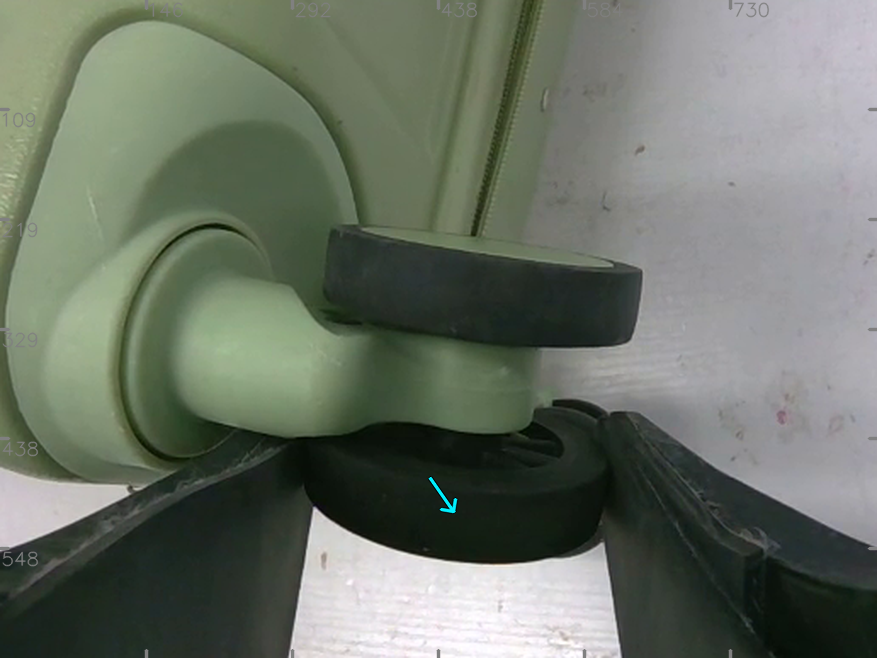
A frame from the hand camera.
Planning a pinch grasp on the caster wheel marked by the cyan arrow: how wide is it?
0.021 metres
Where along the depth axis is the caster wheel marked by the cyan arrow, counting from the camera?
0.105 metres
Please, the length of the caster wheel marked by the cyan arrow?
0.047 metres
